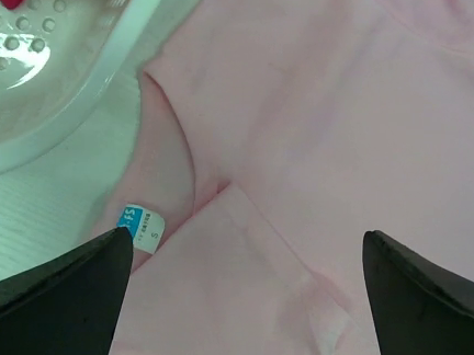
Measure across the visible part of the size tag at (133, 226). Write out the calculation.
Actual span ~ 2.7 cm
Opposite edges: (119, 220), (161, 237)
Span in pixels = sqrt((161 - 119)**2 + (237 - 220)**2) = 45 px
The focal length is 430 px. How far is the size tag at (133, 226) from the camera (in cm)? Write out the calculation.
Distance = focal length * actual span / span in pixels = 430 * 2.7 / 45 = 25.8 cm
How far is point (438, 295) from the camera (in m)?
0.088
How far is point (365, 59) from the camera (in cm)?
30.0
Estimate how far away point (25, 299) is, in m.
0.085
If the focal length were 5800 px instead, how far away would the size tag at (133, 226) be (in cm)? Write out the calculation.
Distance = focal length * actual span / span in pixels = 5800 * 2.7 / 45 = 348.0 cm
